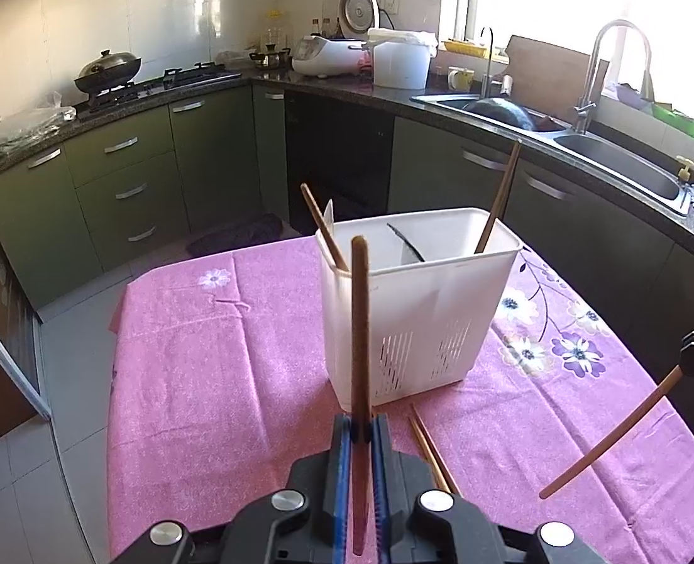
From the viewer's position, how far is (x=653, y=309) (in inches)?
25.19

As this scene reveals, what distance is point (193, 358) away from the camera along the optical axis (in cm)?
37.7

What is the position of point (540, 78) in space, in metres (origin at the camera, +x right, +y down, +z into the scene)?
(0.660, -0.740, 1.102)

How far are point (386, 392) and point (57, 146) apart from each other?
157.1 centimetres

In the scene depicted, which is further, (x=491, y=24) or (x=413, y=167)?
(x=491, y=24)

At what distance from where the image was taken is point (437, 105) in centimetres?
101.0

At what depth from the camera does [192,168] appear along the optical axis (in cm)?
162.1

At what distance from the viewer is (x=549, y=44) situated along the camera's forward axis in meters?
1.056

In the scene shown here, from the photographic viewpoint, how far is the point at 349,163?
130.3cm

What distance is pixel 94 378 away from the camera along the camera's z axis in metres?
1.194

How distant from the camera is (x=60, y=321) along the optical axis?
4.654ft

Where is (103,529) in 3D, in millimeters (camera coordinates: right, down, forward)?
(-710, 672, 768)

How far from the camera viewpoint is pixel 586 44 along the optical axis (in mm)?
1028

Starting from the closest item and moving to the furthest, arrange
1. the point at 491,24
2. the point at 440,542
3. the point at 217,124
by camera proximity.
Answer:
the point at 440,542 < the point at 491,24 < the point at 217,124

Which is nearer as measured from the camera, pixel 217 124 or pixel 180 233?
pixel 217 124

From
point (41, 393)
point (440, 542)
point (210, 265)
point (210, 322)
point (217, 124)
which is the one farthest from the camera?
point (217, 124)

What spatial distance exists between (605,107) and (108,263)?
2094 mm

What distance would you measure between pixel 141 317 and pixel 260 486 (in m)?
0.267

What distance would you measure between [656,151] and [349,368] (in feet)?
4.171

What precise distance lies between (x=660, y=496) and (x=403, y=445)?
273mm

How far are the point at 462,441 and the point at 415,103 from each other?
0.978m

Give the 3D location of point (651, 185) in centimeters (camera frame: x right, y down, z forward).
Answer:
(86.8, -31.5, 83.9)
